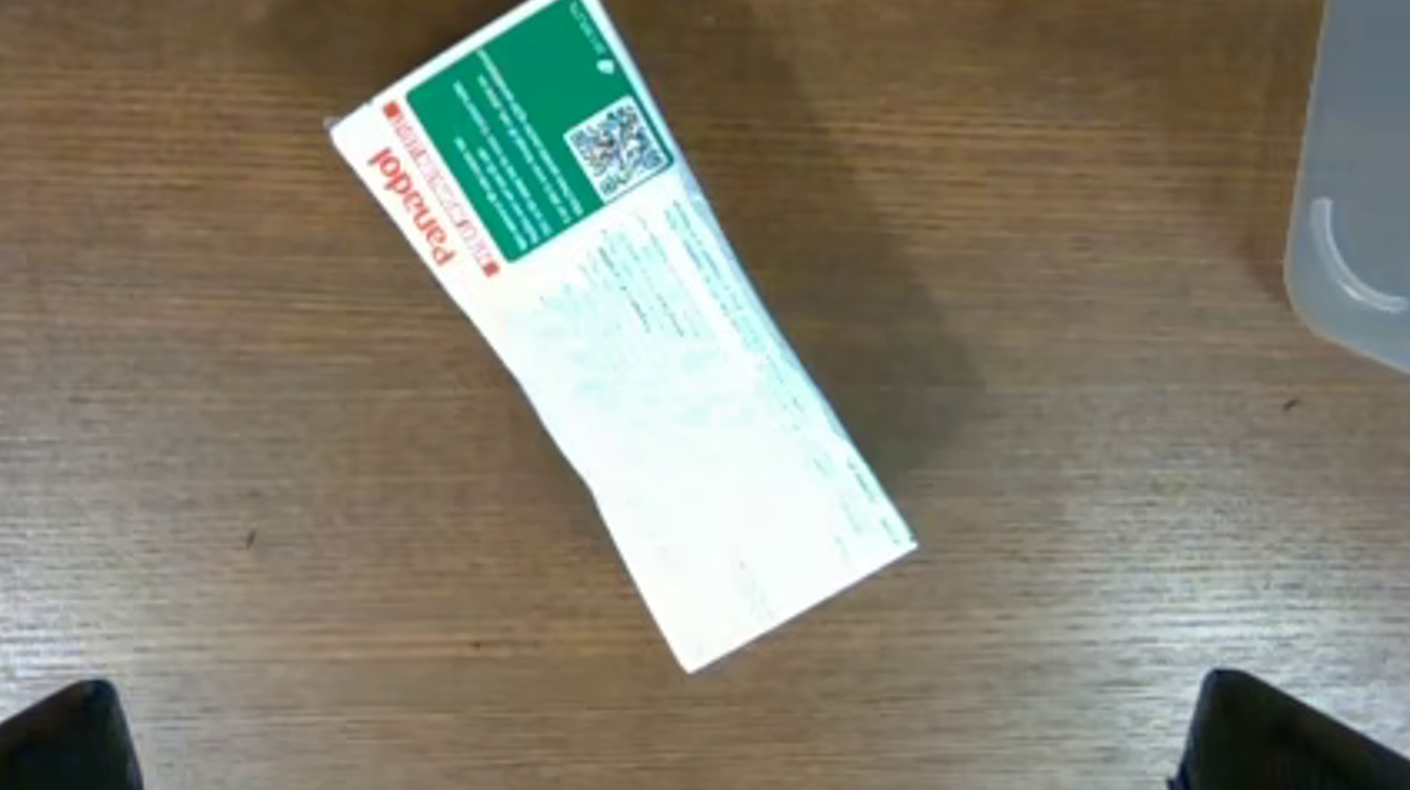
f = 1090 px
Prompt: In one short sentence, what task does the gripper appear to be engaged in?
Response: It appears to be approaching a small carton on a wooden surface, possibly to pick it up.

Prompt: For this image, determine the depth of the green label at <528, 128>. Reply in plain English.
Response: 7.2 in.

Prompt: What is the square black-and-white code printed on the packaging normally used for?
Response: Scanning to access information

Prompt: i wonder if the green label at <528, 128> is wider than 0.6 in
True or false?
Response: True.

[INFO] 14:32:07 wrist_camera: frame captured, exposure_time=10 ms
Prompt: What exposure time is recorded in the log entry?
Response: 10 ms

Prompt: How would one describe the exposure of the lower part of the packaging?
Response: Overexposed and washed out

